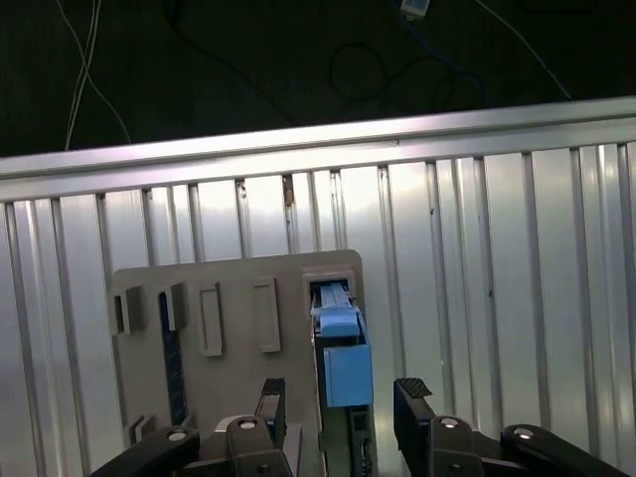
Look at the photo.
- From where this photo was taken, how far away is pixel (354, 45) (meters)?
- From where the picture was taken, pixel (354, 45) is about 1.142 m away.
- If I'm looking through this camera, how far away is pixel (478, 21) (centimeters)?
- Relative to the camera, pixel (478, 21) sits at a depth of 113.5 cm.
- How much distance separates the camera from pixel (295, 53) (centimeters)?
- The camera is separated from pixel (295, 53) by 114.8 cm.
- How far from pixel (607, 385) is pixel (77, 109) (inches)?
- As the crow flies, pixel (77, 109) to pixel (607, 385) is 54.2 in.
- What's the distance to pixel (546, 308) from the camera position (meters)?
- Measured from the camera, pixel (546, 308) is 0.327 m away.
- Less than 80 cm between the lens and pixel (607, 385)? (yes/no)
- Yes.
